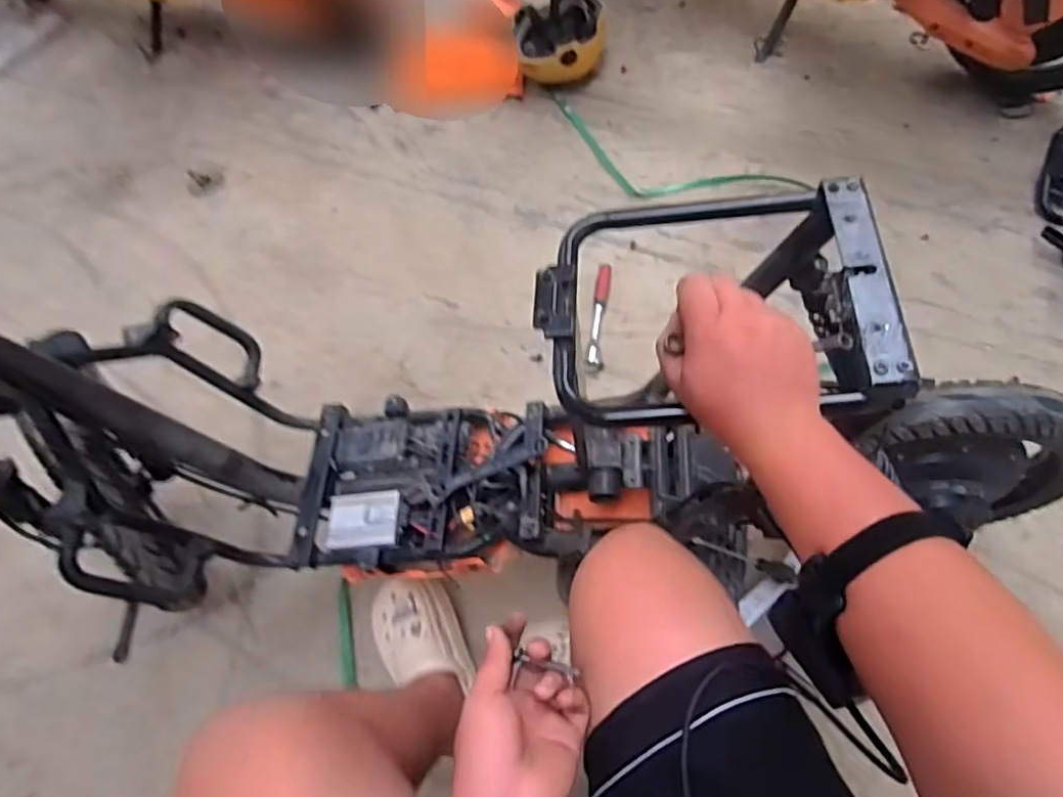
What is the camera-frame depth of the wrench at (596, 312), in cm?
130.1
